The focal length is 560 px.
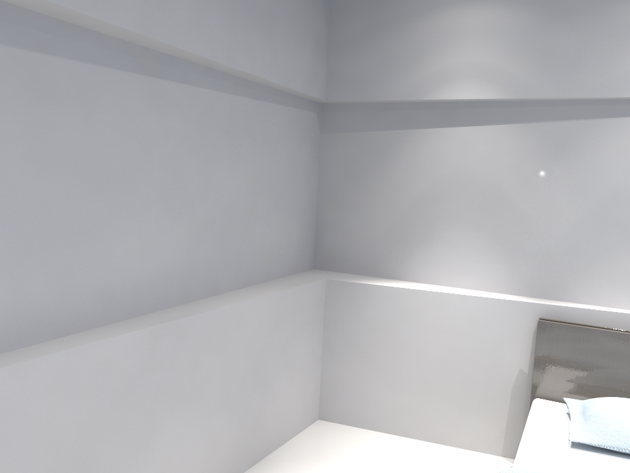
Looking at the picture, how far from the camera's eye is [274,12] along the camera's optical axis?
2.88 metres

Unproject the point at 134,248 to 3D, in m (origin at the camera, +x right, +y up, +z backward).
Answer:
(-0.74, -0.05, -2.30)

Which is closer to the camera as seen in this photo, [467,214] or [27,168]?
[27,168]

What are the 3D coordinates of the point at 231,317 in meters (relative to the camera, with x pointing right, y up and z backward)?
(-0.40, -0.38, -2.65)

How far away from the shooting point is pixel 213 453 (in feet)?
8.63

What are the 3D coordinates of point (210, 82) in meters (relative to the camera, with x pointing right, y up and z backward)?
(-0.49, 0.72, -2.63)

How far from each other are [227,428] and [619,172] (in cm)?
240

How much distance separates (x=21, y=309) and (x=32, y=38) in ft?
2.89

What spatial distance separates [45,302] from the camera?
1943mm

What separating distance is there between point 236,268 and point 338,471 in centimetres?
119

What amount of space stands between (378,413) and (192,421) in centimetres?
133

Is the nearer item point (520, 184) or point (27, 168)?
point (27, 168)

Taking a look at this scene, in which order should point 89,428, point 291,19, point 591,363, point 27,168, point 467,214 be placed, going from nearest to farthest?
point 27,168 → point 89,428 → point 591,363 → point 291,19 → point 467,214

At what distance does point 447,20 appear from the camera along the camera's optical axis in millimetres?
3202

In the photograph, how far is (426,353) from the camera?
327 centimetres

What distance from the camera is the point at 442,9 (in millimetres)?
3207

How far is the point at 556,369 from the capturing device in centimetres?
294

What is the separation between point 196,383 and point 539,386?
1789mm

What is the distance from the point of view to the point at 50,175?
6.28 feet

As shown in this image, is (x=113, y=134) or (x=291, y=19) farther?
(x=291, y=19)

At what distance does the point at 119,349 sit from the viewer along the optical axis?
6.82ft

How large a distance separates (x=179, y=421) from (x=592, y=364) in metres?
2.05

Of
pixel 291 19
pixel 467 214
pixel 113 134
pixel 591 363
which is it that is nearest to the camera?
pixel 113 134
